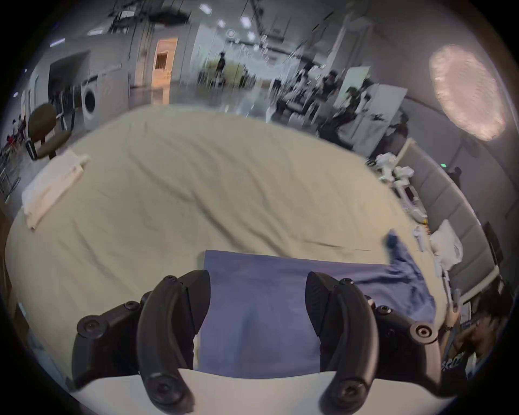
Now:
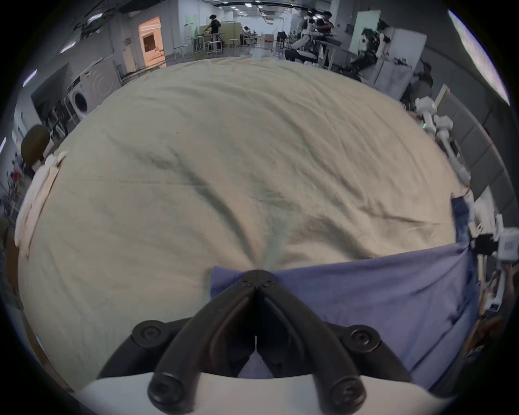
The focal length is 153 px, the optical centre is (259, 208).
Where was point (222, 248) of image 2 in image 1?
[218, 244]
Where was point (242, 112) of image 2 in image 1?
[232, 175]
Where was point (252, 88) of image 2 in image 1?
[240, 155]
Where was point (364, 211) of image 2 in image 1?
[290, 237]
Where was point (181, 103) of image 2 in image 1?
[193, 157]
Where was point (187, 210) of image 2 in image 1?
[201, 225]
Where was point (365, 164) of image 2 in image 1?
[299, 213]
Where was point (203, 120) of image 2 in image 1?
[209, 177]
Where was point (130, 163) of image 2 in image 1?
[163, 192]
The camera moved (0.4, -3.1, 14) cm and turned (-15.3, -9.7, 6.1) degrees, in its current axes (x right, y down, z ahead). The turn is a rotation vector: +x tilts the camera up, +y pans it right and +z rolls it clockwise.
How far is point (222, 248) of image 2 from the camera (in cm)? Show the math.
Match in image 1: (218, 244)
Lens distortion: small
Corrected for the turn = (218, 244) rotated by (15.3, 9.7, -6.1) degrees = (247, 205)
Disparity in y = 205 - 248 = -43 px
Pixels from centre = 205 - 208 = -3 px
Depth = (focal length × move down - pixels from centre × move ahead) / disparity = (153 × (-3.1) - (-3) × 14) / (-43) = (-474.3 - (-42)) / (-43) = -432.3 / (-43) = 10.1 cm
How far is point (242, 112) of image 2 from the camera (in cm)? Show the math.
Match in image 1: (232, 175)
Lens distortion: too large to triangulate
Estimated depth ≈ 18.0 cm
